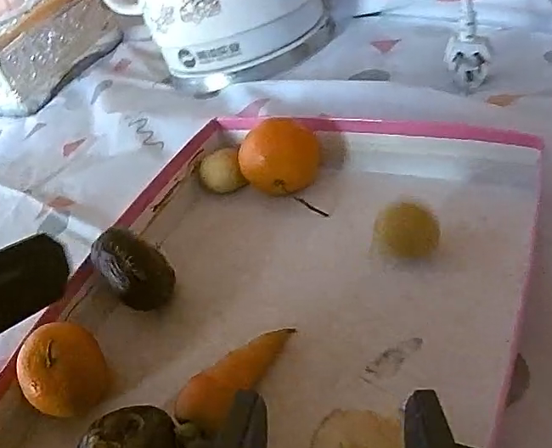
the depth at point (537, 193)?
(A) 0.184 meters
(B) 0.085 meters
A

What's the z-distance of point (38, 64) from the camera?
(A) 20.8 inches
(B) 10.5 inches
A

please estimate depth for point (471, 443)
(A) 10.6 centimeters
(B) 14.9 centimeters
B

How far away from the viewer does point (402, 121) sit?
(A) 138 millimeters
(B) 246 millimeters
B

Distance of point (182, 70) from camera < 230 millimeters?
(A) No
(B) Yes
A

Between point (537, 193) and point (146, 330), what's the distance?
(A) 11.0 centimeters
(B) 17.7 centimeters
B

